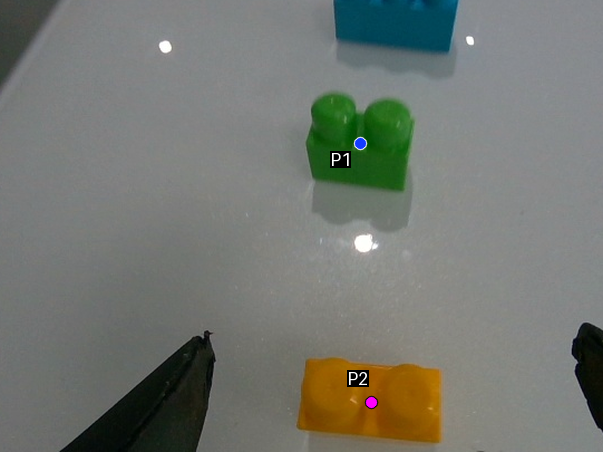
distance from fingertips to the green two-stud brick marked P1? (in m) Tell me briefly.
0.187 m.
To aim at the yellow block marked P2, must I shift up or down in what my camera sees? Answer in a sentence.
It has to go down to point at the yellow block marked P2.
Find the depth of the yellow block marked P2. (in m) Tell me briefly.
Close to 0.190 m.
